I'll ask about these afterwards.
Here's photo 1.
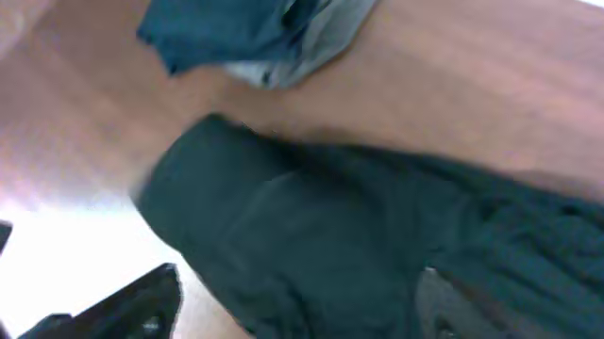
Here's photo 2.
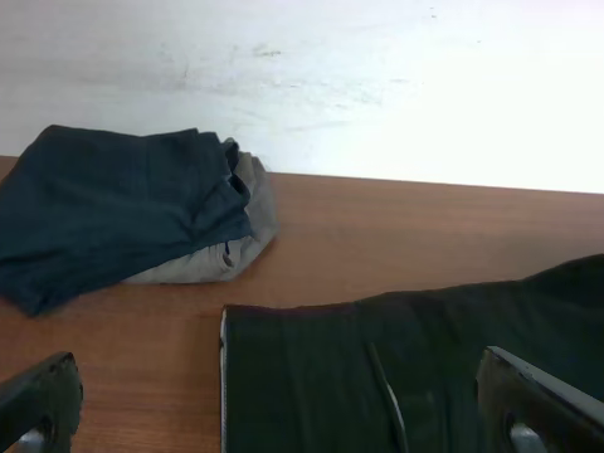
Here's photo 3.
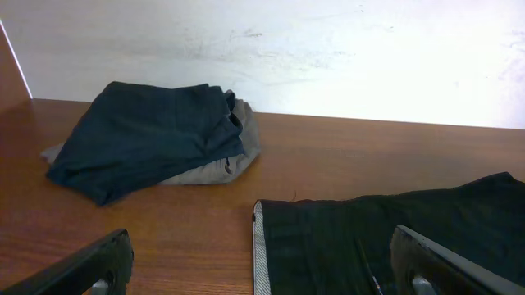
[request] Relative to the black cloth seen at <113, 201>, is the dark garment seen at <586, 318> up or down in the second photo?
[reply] down
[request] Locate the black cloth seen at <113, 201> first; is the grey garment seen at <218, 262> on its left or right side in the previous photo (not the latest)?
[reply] right
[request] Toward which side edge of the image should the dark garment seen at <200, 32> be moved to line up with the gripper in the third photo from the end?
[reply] right
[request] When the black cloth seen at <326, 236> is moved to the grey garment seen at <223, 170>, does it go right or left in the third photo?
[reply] left
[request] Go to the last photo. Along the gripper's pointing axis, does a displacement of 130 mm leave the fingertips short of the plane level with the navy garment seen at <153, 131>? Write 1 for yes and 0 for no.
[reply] 1
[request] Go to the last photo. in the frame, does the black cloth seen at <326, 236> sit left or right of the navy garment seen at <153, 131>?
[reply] right
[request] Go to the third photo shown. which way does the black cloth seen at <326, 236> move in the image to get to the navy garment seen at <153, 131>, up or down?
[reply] up
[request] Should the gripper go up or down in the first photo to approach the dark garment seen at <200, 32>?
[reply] up
